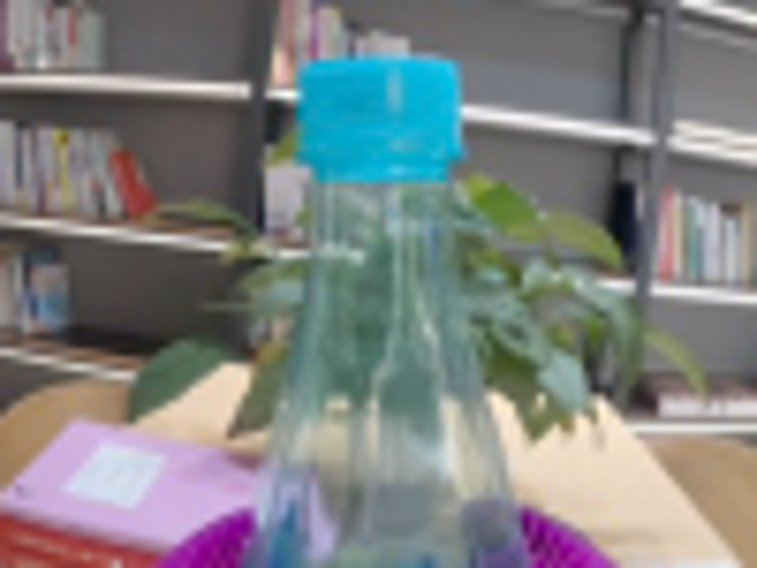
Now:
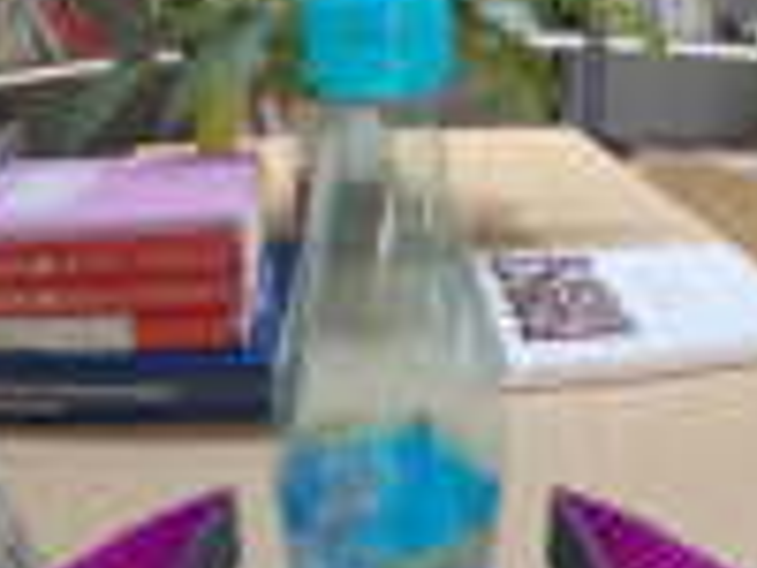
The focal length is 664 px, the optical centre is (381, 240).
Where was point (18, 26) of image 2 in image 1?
[81, 176]
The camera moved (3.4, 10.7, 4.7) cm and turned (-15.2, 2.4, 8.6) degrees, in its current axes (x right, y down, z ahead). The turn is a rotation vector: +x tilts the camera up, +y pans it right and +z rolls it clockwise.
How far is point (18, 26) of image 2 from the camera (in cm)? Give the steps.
In image 1: (81, 176)
Lens distortion: too large to triangulate
Estimated depth: about 166.5 cm
